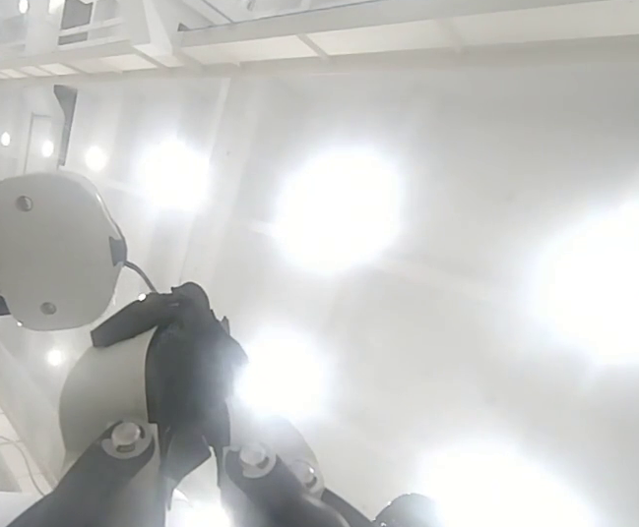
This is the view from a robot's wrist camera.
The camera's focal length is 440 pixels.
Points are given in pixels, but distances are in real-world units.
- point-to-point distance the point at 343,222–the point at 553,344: 2.3 m
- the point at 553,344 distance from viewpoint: 4.8 m
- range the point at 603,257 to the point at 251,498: 5.2 m
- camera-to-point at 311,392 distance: 5.1 m
